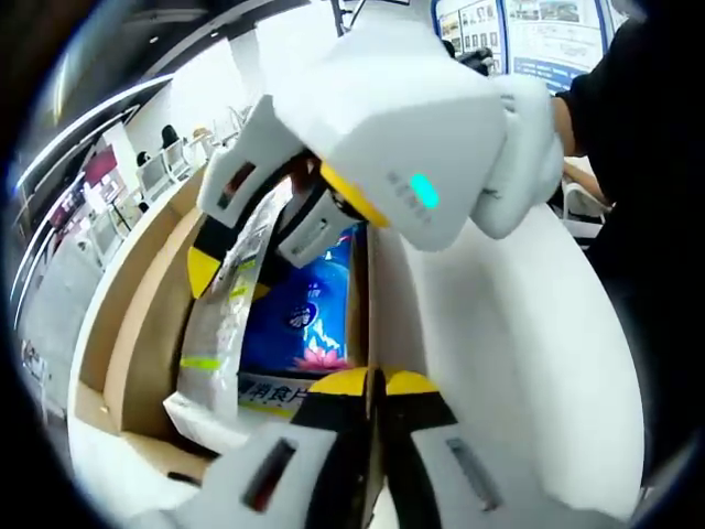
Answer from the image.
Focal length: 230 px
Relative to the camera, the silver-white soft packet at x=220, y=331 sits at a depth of 5.1 inches.
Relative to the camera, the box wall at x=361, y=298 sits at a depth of 5.9 inches.
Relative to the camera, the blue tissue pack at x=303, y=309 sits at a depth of 5.4 inches.
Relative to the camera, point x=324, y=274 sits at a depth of 5.9 inches.
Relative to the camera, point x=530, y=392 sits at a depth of 4.8 inches.
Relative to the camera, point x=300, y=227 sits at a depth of 4.6 inches.
